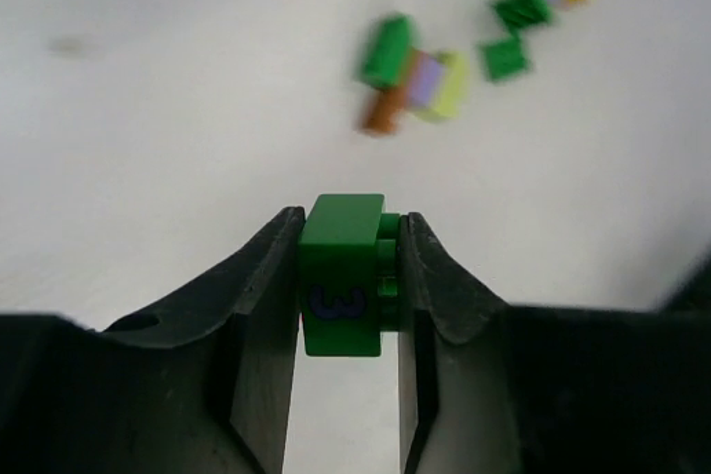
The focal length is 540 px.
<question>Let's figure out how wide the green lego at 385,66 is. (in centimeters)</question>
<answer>2.8 centimeters</answer>
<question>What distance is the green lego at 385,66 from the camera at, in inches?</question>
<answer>13.9 inches</answer>
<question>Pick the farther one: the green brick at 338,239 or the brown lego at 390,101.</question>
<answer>the brown lego</answer>
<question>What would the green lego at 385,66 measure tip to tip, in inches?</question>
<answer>2.0 inches</answer>
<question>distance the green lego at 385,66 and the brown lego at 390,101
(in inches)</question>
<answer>0.9 inches</answer>
